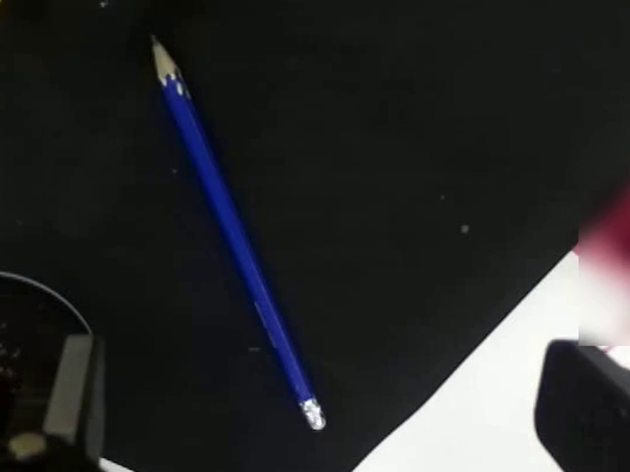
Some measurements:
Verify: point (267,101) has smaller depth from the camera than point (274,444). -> yes
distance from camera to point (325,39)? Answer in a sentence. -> Point (325,39) has a depth from the camera of 27.1 cm.
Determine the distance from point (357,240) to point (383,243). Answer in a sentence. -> Taking depth into account, point (357,240) and point (383,243) are 1.0 cm apart.
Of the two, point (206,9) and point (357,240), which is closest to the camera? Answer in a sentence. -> Of point (357,240) and point (206,9), the one nearer the lens is point (206,9).
